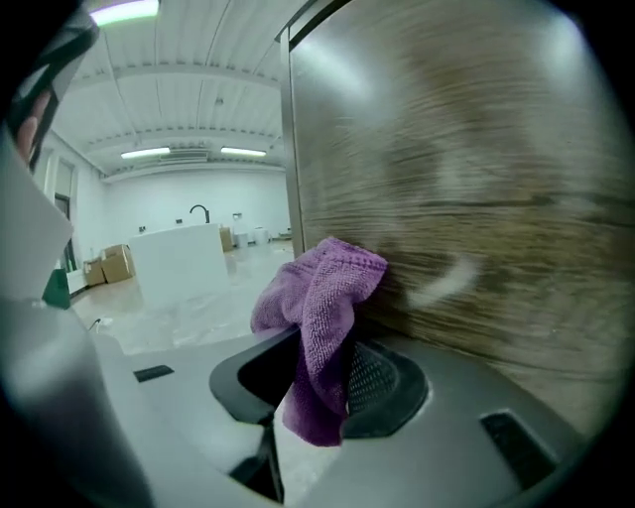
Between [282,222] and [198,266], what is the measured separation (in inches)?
183.67

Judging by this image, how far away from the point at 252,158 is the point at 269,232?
2.54 metres

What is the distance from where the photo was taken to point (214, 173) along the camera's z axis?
3.70m

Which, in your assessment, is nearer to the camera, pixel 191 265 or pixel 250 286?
pixel 191 265

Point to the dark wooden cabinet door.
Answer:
(465, 180)

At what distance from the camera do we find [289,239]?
4.93m

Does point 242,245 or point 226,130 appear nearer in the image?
point 226,130

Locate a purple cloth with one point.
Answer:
(322, 299)

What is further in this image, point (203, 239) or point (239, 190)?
point (239, 190)

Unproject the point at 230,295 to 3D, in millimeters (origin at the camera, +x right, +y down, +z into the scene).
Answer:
(-712, 336, 1101)

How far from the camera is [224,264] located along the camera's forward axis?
1.20 meters

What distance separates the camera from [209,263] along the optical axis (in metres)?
1.11

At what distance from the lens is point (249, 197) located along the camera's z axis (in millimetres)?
4582

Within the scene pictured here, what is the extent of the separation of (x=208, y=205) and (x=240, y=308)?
438.6 centimetres

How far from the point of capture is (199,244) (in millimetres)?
1027

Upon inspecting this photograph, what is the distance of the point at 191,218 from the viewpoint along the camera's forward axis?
3.55m

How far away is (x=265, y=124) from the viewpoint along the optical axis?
2.70 meters

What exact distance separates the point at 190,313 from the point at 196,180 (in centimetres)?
451.6

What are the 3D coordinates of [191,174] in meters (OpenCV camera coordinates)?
(-3.639, -2.298, 3.274)
